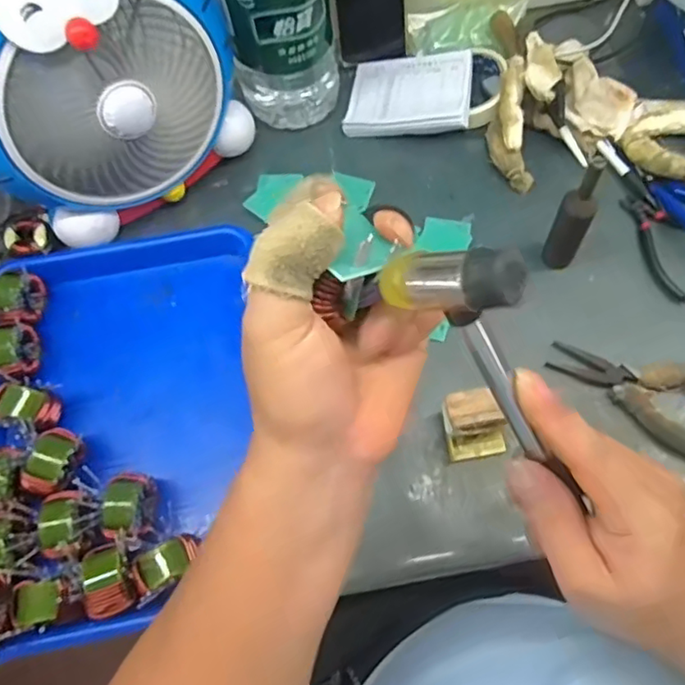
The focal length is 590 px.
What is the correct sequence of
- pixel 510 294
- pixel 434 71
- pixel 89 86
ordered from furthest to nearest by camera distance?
pixel 434 71 > pixel 89 86 > pixel 510 294

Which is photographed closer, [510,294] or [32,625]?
[510,294]

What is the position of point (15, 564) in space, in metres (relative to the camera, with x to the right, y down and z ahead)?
(-0.237, 0.162, 0.466)

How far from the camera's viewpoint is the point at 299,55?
55.3cm

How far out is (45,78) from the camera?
1.547 feet

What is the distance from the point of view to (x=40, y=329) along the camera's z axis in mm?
574

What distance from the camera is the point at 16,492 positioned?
0.489 metres

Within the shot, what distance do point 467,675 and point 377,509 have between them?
178 millimetres

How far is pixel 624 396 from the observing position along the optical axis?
0.485 meters

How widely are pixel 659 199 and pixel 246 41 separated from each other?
16.74 inches

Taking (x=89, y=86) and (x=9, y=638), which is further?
(x=89, y=86)

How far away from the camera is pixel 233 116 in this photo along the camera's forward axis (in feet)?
1.966

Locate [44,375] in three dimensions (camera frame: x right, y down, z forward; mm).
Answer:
(-263, 28, 561)

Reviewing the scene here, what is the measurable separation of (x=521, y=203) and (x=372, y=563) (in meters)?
0.370

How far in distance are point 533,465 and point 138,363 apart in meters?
0.395

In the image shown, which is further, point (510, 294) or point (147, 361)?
point (147, 361)

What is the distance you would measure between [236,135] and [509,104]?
0.277 metres

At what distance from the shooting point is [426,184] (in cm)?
61.3

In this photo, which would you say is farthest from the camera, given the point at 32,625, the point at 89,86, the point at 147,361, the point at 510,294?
the point at 147,361

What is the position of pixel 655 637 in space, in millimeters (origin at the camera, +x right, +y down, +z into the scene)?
(155, 145, 284)

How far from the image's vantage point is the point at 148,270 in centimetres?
58.6

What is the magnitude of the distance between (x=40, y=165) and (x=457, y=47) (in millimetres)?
437

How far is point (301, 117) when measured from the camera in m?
0.638
